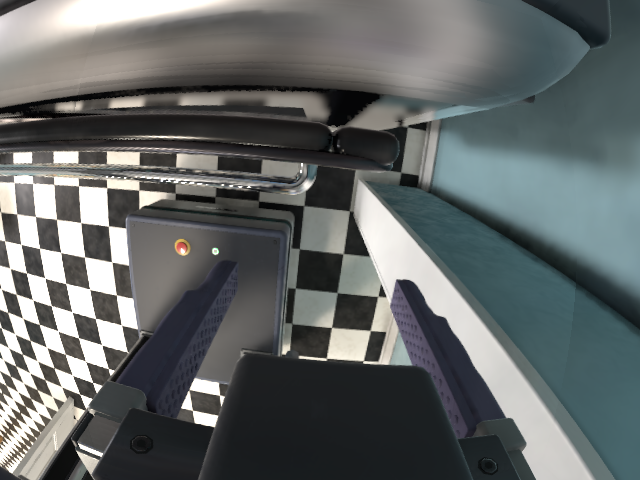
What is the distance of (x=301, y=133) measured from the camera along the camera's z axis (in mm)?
197

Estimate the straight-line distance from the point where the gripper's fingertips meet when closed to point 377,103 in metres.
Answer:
0.122

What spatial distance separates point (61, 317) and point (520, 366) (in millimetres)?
1795

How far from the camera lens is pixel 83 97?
16.9cm

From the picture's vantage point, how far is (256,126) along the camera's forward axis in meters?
0.196

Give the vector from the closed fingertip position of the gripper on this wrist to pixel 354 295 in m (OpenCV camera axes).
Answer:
(0.128, 0.179, 1.014)

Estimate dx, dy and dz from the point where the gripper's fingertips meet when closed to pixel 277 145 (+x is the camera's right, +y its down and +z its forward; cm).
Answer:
(-2.5, -8.3, 3.3)

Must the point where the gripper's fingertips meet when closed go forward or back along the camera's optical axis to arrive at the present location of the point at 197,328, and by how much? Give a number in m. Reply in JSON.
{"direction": "back", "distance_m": 0.064}

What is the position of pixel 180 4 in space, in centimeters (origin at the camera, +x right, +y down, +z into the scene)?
(-4.9, -8.3, 8.8)

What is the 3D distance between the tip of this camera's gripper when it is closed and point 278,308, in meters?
0.768

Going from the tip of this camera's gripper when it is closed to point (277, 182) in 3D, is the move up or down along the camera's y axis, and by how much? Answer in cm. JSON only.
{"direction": "up", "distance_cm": 6.6}

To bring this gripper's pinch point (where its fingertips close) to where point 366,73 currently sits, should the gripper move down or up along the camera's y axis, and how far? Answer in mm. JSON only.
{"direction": "up", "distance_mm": 95}

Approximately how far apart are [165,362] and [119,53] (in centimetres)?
12.5

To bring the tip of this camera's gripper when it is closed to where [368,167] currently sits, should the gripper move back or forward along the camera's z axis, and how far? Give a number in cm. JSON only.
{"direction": "forward", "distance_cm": 3.8}

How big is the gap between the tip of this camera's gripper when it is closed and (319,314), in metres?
1.070

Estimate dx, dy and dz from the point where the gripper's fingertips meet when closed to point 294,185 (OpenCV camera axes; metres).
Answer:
(-0.017, -0.064, 0.073)

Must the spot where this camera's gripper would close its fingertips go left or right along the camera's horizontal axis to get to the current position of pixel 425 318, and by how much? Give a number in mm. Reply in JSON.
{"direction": "right", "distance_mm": 45}

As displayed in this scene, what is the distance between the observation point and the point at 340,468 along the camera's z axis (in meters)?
0.029

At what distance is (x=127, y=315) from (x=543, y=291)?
144.2 centimetres

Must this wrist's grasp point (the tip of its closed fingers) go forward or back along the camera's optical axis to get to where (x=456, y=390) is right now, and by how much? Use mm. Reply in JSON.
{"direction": "back", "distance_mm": 81}
